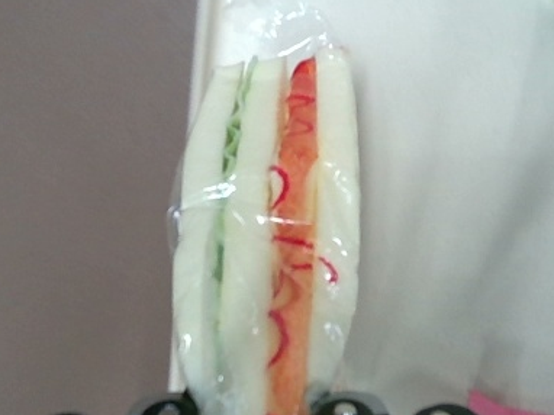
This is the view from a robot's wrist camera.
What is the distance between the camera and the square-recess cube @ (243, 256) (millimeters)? No square-recess cube visible.
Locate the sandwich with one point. (270, 302)
